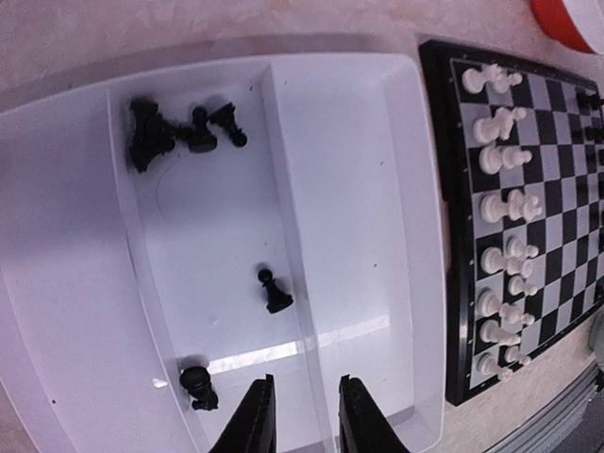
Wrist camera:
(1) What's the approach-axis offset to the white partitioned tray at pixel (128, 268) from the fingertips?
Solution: about 7.8 centimetres
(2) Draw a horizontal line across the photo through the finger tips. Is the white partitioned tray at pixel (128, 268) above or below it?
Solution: above
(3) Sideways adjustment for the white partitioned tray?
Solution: left 9.7 centimetres
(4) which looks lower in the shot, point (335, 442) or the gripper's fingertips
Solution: point (335, 442)
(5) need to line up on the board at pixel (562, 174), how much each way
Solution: right 24.1 centimetres, then up 2.5 centimetres
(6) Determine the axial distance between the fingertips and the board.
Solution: about 17.5 centimetres
